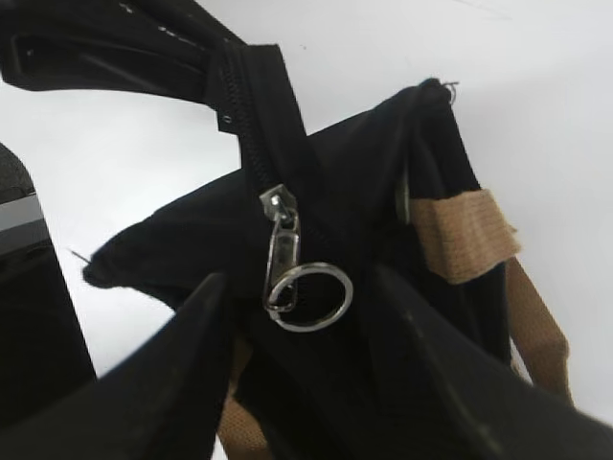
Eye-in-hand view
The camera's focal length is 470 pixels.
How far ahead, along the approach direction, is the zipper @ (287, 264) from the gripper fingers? Around 0.7 inches
